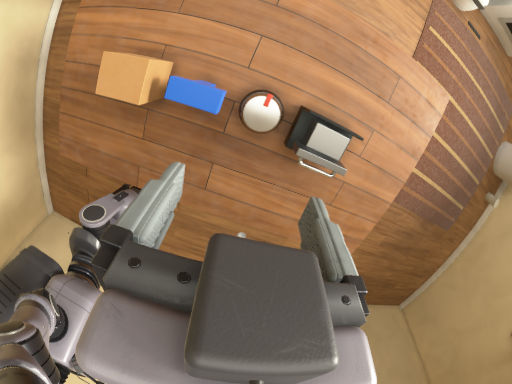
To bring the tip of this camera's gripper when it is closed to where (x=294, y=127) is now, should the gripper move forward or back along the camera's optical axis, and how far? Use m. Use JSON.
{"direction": "forward", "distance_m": 0.329}

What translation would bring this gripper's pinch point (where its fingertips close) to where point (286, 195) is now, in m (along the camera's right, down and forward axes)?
(0.098, 0.008, 0.469)

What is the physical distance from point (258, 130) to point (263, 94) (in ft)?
0.281

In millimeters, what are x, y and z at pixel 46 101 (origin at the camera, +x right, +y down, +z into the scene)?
(-1775, -767, 1052)

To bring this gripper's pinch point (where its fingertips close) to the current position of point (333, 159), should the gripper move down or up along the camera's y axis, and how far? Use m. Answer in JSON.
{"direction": "up", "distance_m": 0.081}

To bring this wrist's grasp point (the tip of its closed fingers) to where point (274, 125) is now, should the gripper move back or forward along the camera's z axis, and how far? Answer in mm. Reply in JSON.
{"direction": "forward", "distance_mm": 318}

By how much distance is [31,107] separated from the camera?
942mm

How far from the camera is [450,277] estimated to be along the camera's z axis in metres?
1.833

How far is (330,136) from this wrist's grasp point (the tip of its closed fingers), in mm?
358

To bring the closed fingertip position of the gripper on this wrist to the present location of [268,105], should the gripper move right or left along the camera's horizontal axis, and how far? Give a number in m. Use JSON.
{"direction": "right", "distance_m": 0.035}

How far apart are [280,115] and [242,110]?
8.9 cm

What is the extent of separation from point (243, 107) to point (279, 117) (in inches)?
3.38

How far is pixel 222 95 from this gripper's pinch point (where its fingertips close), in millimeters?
304

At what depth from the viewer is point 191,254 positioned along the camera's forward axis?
1809 millimetres

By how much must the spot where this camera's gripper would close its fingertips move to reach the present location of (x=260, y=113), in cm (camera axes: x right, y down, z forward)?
(1.8, -18.0, 30.1)

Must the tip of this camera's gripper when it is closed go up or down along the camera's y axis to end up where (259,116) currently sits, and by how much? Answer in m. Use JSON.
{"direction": "up", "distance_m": 0.174}

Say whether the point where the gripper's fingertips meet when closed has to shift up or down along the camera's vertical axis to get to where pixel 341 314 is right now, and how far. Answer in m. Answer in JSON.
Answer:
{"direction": "down", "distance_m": 0.042}

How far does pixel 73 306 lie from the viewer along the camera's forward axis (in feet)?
1.186

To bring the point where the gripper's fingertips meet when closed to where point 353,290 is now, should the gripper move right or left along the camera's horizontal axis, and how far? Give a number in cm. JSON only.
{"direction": "right", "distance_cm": 4.9}

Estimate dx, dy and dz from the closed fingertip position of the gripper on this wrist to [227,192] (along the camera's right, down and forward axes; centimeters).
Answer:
(-7.6, -0.1, 46.5)
